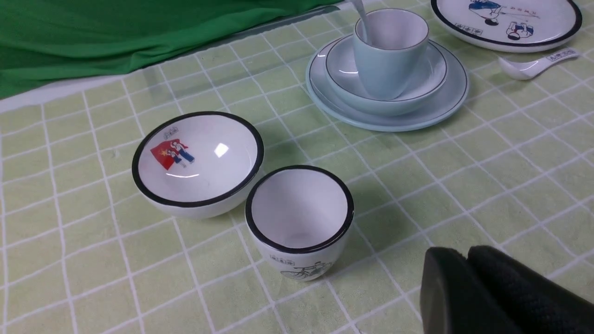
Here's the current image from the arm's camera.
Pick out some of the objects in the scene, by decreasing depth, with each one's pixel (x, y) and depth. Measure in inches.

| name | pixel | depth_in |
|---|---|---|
| white plate with black rim | [509, 26] | 21.6 |
| green cloth | [42, 42] | 19.3 |
| white ceramic spoon | [528, 70] | 19.2 |
| light blue plate | [454, 93] | 17.8 |
| light blue bowl | [341, 73] | 17.7 |
| light blue cup | [385, 67] | 15.9 |
| white bowl with black rim | [204, 164] | 15.9 |
| white bowl with black rim | [299, 218] | 13.3 |

